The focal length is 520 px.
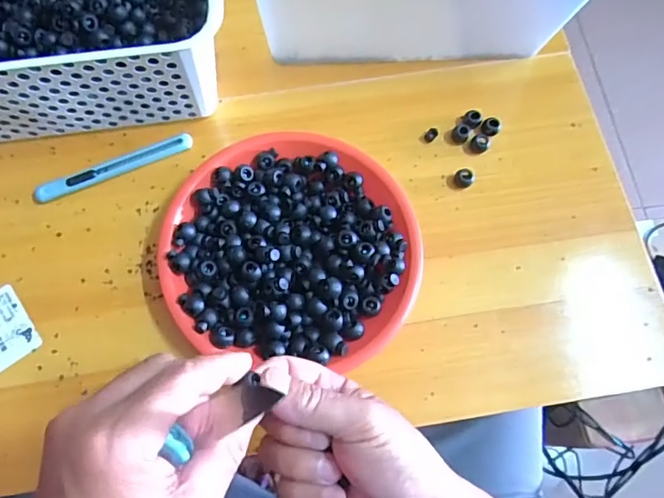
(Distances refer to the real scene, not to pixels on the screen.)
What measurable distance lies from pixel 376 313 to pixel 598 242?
0.639ft

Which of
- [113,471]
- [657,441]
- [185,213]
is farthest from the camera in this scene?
[657,441]

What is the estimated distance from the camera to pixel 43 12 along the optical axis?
394 millimetres

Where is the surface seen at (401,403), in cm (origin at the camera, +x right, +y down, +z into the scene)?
(5.1, 11.4, 38.5)

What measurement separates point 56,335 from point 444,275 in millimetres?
309

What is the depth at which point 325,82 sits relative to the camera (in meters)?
0.480

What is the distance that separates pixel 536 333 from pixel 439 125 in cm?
19.2

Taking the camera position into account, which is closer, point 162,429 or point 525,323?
point 162,429

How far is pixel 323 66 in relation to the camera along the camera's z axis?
485 millimetres

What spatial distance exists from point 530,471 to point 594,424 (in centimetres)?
19.5

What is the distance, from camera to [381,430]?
27.0 cm

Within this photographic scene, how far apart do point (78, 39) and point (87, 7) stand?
0.026 m

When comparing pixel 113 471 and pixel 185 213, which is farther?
pixel 185 213

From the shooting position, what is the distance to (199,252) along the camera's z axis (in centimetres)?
38.7

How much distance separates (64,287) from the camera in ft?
1.298

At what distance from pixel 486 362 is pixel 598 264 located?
0.122 metres

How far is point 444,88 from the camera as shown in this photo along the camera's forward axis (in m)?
0.470

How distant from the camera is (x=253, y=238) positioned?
1.295ft

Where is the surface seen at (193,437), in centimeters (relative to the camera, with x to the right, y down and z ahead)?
(-6.7, 9.1, 24.4)

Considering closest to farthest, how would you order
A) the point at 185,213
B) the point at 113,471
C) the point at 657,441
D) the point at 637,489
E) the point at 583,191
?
the point at 113,471 → the point at 185,213 → the point at 583,191 → the point at 657,441 → the point at 637,489

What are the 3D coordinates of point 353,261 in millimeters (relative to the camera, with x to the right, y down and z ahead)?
(16, 9, 388)

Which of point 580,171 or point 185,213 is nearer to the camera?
point 185,213

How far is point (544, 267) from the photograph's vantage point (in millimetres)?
425
